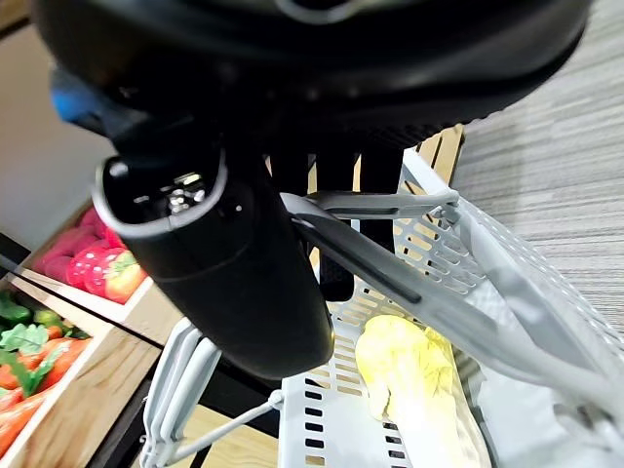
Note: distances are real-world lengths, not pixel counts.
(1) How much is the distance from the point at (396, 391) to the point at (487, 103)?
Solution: 29.3cm
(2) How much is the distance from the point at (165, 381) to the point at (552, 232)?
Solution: 88.7cm
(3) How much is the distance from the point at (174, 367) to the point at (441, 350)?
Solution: 24.2cm
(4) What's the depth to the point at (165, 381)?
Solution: 15.1cm
